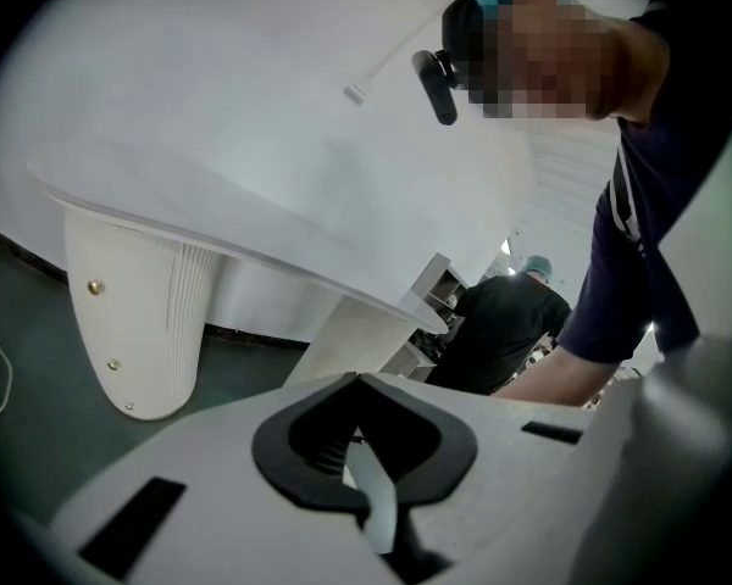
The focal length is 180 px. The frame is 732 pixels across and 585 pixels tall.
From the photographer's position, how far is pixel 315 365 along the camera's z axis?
2.120 feet

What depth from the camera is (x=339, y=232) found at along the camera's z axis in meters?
0.81

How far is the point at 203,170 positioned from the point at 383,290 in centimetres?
70.9

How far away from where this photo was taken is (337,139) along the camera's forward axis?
0.58 m

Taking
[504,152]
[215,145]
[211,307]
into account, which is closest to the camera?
[215,145]

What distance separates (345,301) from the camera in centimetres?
60.8

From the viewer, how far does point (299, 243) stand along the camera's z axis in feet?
1.23

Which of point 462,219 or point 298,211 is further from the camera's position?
point 462,219

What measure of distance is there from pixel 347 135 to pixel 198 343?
91.5 centimetres

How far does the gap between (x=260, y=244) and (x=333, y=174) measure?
58.3 centimetres

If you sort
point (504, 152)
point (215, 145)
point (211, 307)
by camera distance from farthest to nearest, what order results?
point (504, 152) > point (211, 307) > point (215, 145)

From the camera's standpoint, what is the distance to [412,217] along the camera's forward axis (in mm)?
963

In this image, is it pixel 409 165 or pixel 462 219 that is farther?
pixel 462 219

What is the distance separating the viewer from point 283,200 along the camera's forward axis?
62.6 centimetres

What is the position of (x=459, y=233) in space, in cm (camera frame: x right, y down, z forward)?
(68.4, -42.9, 123.4)

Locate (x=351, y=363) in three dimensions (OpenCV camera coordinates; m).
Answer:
(-0.046, 0.243, 0.602)

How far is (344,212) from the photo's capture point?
2.536 ft

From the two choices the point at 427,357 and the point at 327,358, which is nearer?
the point at 327,358

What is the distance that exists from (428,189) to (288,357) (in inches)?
50.03

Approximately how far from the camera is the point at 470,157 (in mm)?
907

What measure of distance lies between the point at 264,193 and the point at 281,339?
2.634ft

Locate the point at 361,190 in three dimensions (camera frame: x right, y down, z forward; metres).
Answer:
(-0.017, -0.452, 0.751)

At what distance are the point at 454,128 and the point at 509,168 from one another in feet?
2.64
